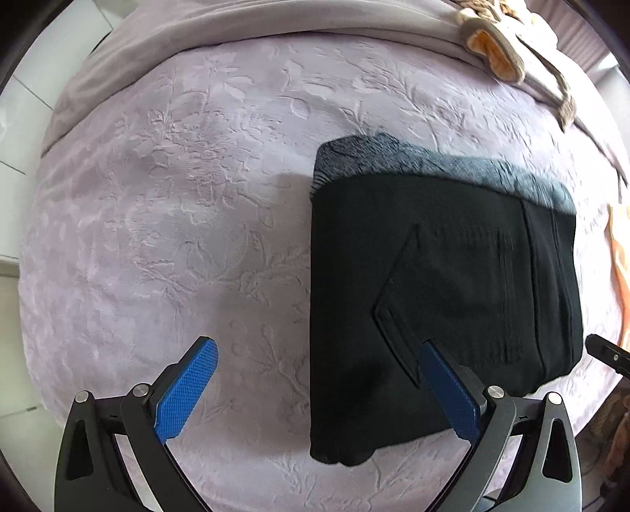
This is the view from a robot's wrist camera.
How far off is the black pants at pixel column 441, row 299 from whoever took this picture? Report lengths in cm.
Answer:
12.8 centimeters.
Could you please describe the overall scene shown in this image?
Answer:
A dark garment with a grey-blue patterned band and a visible pocket lies on a pale lilac, floral-textured bed covering. Two dark gripper fingers with blue pads extend into view from the bottom of the photograph. Light-coloured tiles are visible at the left, and a few partly visible items lie near the right edge.
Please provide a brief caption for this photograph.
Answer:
Robot gripper above a garment on a bed
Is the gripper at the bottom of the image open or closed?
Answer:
Open
